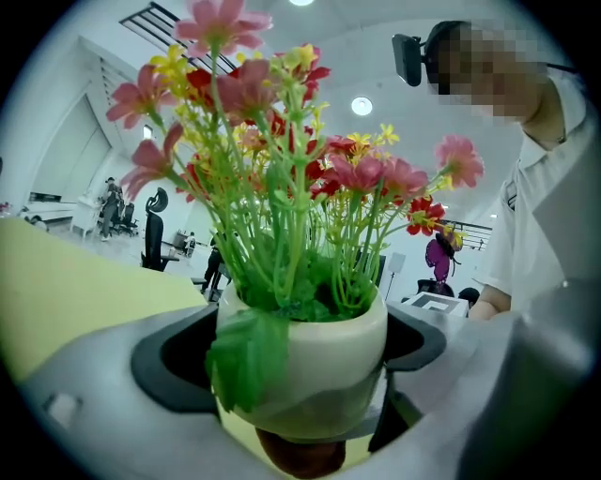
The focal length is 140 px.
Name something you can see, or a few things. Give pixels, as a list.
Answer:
- green leaf [245, 362]
- cream glazed ceramic flower pot [315, 362]

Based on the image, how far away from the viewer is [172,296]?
0.419 metres
